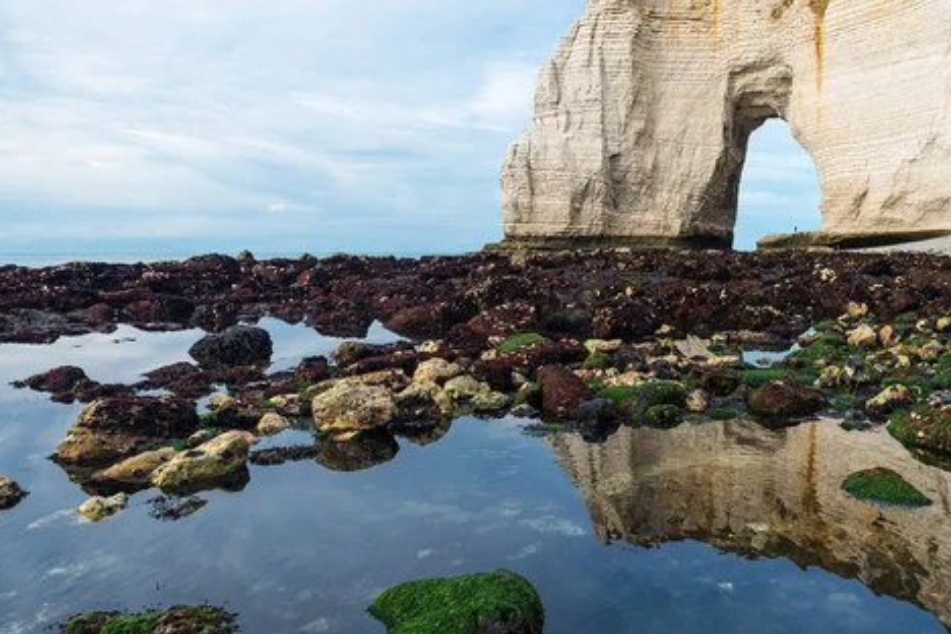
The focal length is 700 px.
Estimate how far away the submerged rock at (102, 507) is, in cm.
498.0
